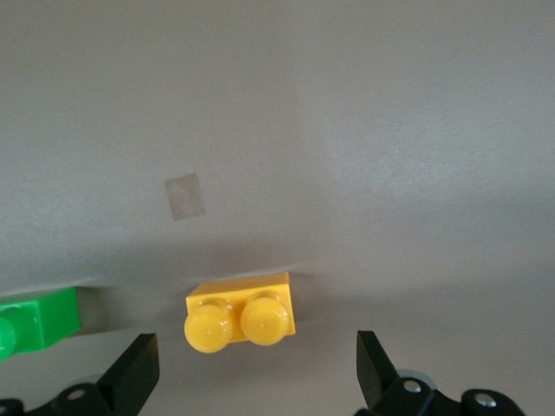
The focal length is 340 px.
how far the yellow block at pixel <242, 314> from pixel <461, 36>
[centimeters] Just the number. 24
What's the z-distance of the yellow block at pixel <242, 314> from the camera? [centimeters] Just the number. 19
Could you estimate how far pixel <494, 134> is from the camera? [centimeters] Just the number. 24
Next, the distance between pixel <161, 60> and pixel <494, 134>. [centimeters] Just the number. 24
